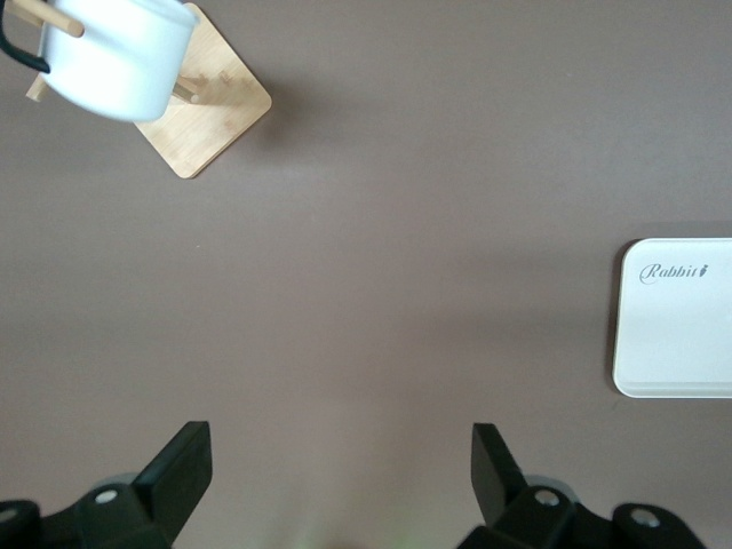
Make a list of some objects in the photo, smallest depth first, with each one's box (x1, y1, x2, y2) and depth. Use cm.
- white mug: [2, 0, 197, 122], 29.4 cm
- wooden mug rack: [6, 0, 272, 178], 56.4 cm
- white plastic tray: [613, 238, 732, 398], 60.0 cm

